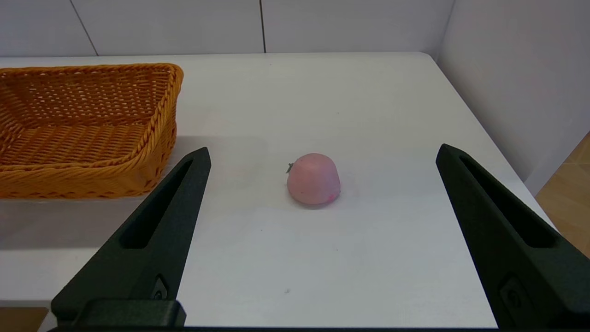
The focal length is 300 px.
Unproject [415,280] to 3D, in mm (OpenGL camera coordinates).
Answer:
(105, -99, -260)

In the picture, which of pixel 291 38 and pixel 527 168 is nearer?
pixel 527 168

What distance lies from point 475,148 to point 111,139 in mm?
496

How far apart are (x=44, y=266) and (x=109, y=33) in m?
0.549

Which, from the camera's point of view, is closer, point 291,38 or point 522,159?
point 522,159

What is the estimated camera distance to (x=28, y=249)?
11.63 inches

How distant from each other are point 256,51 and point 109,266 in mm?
654

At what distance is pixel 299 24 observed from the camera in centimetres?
61.7

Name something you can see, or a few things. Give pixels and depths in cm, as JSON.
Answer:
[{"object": "peach", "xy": [314, 179], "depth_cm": 29.9}]

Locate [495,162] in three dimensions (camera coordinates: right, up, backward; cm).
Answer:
(25.0, 0.6, -37.1)

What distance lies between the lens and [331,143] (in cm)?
41.0

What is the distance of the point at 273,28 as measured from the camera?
0.624 metres

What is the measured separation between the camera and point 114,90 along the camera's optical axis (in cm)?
39.7

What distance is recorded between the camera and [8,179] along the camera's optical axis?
0.265 m

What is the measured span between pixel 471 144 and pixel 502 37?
0.186 meters

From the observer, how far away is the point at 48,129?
427mm

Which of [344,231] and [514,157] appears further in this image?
[514,157]

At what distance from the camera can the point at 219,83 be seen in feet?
1.820
